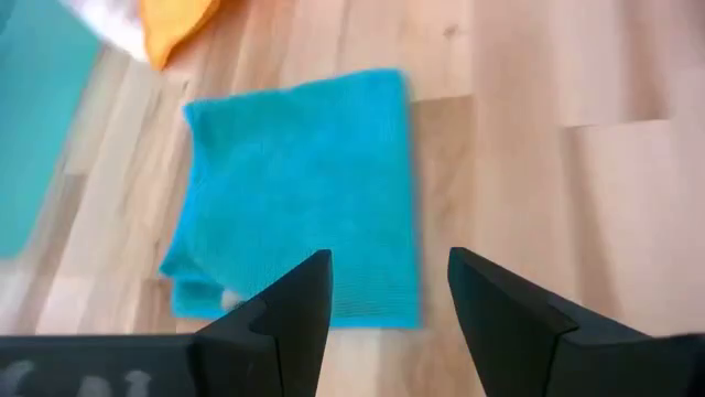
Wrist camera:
1. Can you tell me whether point (114, 313) or point (338, 344) is closer to the camera?
point (338, 344)
2. If I'm looking through this camera, how far away is point (432, 218)? I need it in millimetres. Leave out the unit.
196
3. Compare point (459, 372) with point (273, 192): which one is closer to the camera?
point (459, 372)
4. Distance of point (476, 233) from the lens? I need it in millimetres. Leave out the unit.
187
